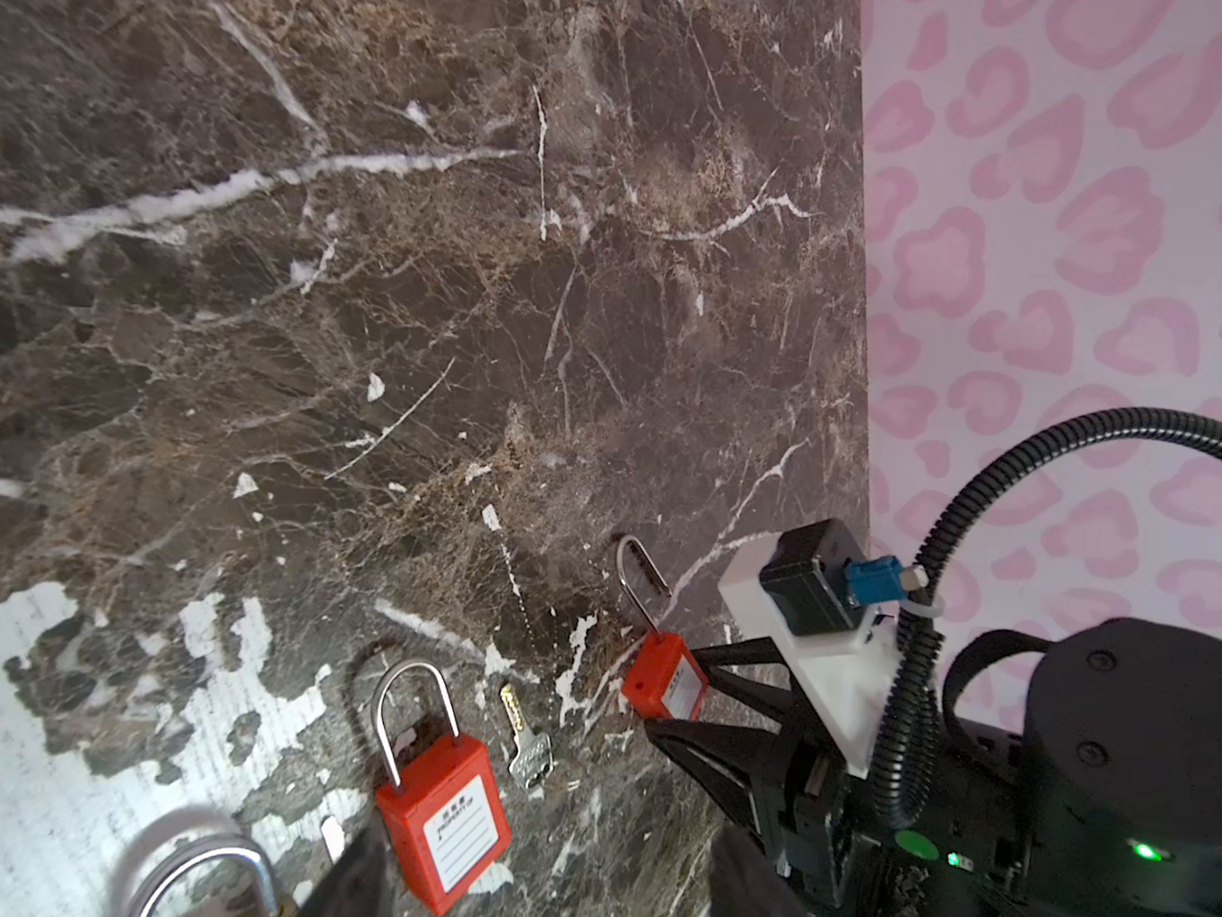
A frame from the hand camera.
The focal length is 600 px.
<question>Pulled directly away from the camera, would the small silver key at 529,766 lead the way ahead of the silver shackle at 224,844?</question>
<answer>yes</answer>
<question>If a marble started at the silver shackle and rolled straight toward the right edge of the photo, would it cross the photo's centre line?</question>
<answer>yes</answer>
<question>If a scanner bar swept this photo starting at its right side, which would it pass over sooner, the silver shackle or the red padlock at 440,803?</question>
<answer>the red padlock</answer>
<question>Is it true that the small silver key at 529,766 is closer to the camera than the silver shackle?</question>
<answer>no</answer>
